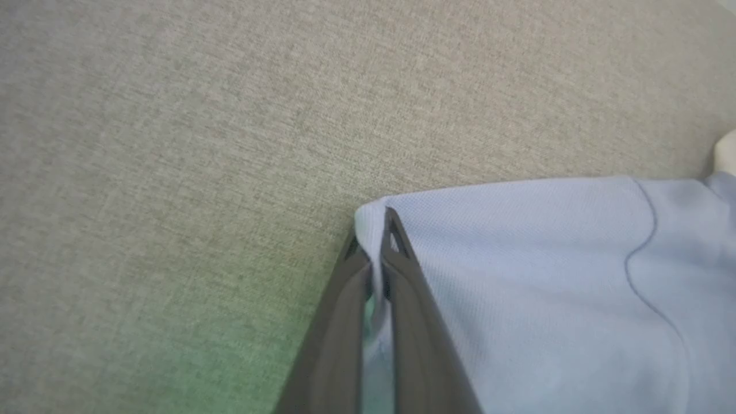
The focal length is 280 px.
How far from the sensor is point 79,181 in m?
0.09

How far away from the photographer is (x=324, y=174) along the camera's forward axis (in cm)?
10.3

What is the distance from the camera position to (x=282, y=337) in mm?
92

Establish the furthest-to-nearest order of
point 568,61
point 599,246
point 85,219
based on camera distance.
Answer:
1. point 568,61
2. point 599,246
3. point 85,219

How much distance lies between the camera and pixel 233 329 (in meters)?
0.09

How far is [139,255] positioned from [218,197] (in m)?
0.03

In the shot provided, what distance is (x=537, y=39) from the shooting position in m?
0.14

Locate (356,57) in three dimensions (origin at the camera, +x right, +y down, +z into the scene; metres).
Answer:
(-0.004, -0.058, 0.115)

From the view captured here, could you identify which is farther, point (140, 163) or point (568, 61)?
point (568, 61)

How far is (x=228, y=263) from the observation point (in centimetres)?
9.3

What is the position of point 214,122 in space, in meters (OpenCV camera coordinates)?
(-0.055, -0.027, 0.100)

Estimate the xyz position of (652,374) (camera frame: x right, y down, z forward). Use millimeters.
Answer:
(114, 71, 103)

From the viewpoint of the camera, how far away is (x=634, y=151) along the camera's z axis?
13.0 centimetres

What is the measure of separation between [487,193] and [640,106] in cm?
10.9

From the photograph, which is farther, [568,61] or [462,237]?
[568,61]

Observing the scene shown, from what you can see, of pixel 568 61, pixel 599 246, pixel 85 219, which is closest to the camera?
pixel 85 219

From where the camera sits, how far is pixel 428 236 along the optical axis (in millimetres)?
103

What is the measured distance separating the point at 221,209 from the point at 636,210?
0.17 m

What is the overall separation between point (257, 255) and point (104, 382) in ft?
0.20

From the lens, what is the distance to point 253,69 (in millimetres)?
107

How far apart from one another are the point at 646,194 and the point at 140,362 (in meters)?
0.21

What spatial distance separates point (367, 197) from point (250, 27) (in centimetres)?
8.3
